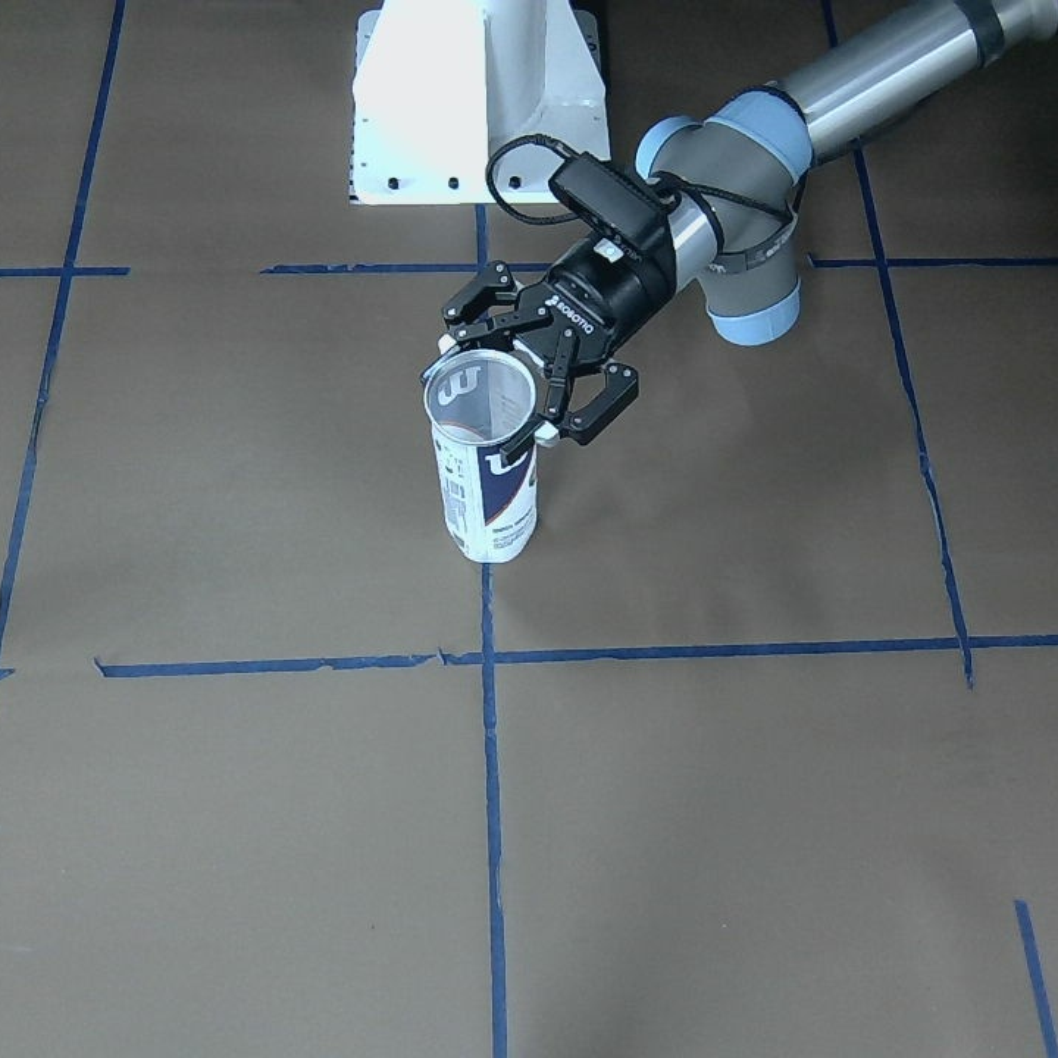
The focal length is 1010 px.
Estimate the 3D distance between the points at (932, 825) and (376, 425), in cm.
57.4
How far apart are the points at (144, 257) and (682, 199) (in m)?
0.559
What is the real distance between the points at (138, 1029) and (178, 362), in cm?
55.5
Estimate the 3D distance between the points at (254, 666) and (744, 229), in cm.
51.1
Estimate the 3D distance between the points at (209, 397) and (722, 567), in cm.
48.5
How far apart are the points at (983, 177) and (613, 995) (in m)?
0.886
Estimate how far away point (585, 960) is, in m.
0.744
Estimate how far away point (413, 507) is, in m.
0.886
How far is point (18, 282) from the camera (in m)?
0.964
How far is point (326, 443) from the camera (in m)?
0.914
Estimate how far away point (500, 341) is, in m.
0.714
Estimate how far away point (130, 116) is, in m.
1.056
